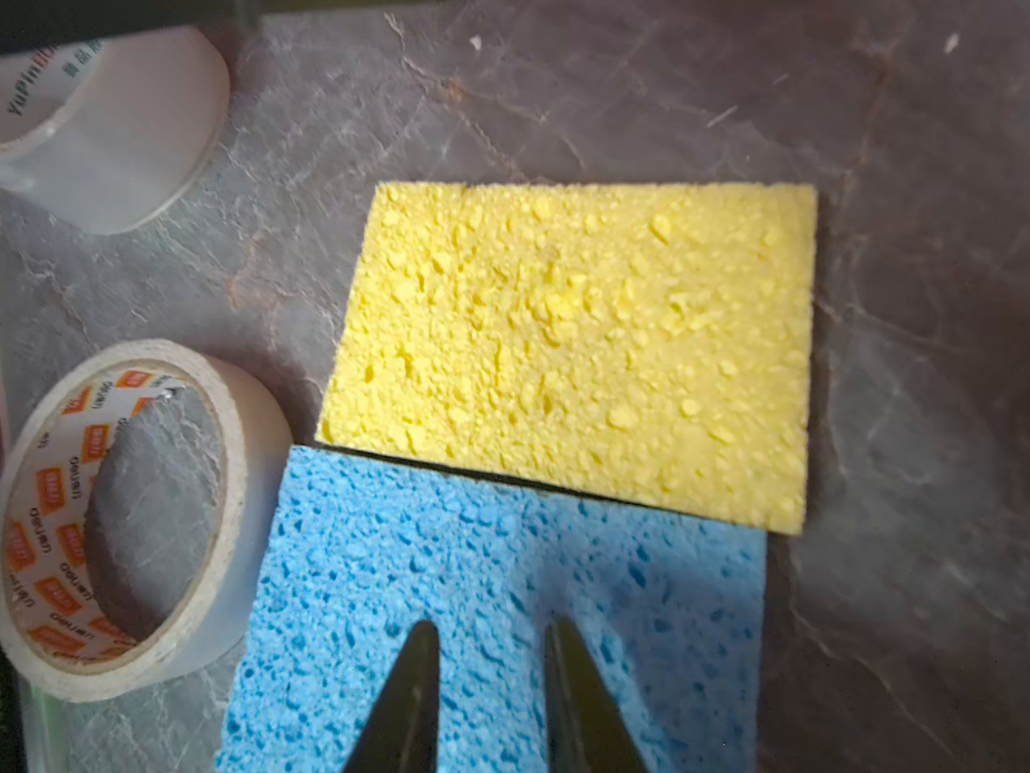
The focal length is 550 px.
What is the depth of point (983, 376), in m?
0.122
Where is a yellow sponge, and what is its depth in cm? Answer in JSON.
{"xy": [576, 340], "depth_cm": 13.8}
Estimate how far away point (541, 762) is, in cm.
11.6
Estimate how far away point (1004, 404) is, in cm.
12.0
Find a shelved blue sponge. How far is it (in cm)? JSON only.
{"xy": [397, 543], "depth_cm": 13.7}
